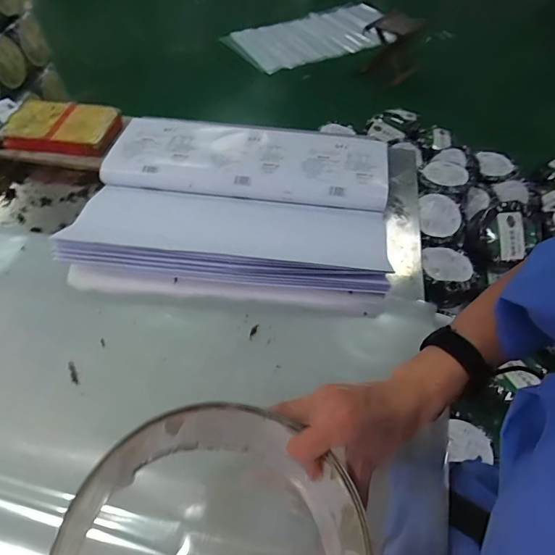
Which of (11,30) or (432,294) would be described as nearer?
(432,294)

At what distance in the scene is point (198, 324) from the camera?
22.17 inches

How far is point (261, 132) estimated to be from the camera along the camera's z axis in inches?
30.28

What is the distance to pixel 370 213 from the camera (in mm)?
707

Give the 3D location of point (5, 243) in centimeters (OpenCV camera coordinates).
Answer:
(-42.4, -5.4, 64.7)

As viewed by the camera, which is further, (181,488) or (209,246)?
(209,246)

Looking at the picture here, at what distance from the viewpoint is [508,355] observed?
1.224 ft

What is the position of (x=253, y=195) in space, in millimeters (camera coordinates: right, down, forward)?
(-40, -140, 705)

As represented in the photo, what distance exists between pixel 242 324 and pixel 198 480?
0.651 feet

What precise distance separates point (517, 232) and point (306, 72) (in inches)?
69.23

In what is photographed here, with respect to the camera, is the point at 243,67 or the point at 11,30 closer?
the point at 11,30

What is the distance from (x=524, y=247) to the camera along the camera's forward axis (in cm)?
129.8

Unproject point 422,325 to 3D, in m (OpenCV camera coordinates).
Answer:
(0.191, 0.063, 0.547)

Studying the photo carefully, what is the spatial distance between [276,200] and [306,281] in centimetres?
19.0

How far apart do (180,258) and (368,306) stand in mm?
271

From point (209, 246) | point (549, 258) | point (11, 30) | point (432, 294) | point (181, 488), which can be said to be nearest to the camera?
point (549, 258)

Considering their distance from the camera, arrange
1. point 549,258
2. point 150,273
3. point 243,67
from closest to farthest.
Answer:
1. point 549,258
2. point 150,273
3. point 243,67

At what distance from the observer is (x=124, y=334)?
0.546 meters

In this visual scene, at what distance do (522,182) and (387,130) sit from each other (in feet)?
1.940

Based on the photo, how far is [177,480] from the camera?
1.443 feet

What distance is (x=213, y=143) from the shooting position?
2.473 ft

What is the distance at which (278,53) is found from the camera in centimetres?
258.2

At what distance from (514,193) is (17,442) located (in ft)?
5.642
